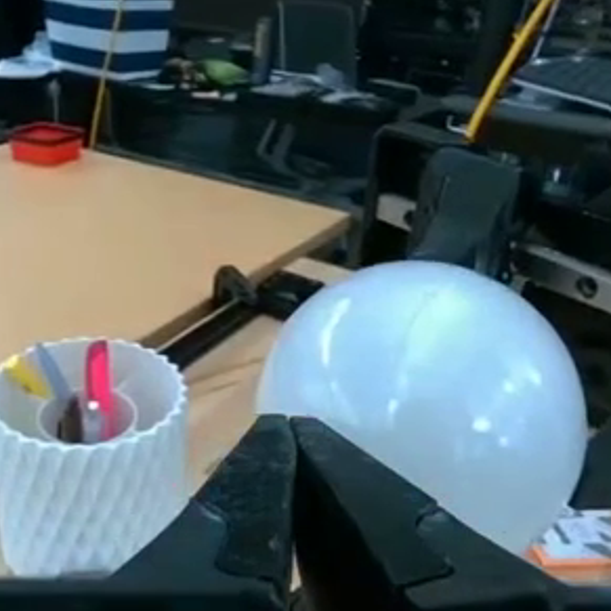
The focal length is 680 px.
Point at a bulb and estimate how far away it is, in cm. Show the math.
Pixel: (425, 418)
Edges: (303, 306), (583, 459)
Apparent size = √((583 − 303)² + (459 − 306)²) = 319 px
Actual size ≈ 5.6 cm
Depth = focal length × actual size ÷ apparent size = 680 × 5.6 ÷ 319 = 11.9 cm
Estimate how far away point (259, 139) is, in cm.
273.3
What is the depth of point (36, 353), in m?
0.413
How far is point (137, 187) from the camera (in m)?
1.151
